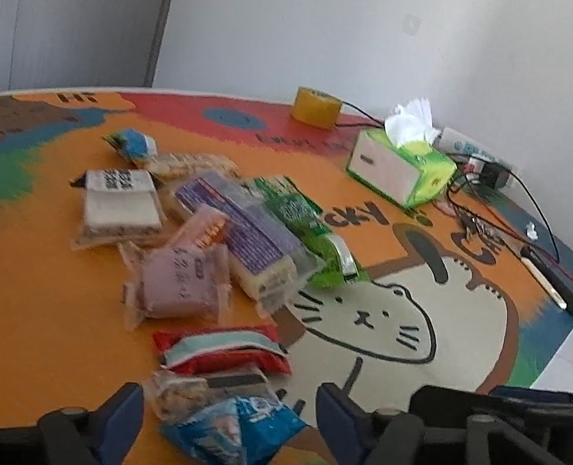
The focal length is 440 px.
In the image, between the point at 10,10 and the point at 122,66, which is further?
the point at 122,66

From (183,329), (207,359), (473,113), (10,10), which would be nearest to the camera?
(207,359)

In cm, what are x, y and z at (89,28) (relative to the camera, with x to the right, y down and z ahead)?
(-86.0, -96.7, 169.9)

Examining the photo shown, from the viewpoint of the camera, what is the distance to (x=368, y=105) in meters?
1.130

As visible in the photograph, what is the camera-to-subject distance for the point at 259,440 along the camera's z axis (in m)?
0.161

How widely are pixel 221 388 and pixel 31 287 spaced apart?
13.2 cm

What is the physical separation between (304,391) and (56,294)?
153 mm

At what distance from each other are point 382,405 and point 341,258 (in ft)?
0.361

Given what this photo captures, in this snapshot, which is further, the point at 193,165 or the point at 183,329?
the point at 193,165

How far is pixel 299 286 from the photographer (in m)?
0.298

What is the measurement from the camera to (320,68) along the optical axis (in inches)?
48.72

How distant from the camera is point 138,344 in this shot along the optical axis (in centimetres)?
21.6

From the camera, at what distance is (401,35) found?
3.342 ft

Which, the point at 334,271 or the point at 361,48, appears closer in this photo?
the point at 334,271

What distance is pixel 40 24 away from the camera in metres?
1.532

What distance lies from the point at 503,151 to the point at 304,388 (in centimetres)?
84.0

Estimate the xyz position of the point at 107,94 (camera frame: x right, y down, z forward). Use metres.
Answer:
(-0.248, -0.205, 0.566)

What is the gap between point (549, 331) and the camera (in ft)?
1.307

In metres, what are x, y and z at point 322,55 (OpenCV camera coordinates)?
(0.117, -0.530, 1.224)

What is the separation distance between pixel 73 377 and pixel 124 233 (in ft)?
0.378

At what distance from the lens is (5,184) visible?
30.1cm

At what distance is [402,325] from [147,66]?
2.070 meters

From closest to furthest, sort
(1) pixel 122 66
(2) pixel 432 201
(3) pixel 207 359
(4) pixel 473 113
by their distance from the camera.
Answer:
(3) pixel 207 359 < (2) pixel 432 201 < (4) pixel 473 113 < (1) pixel 122 66
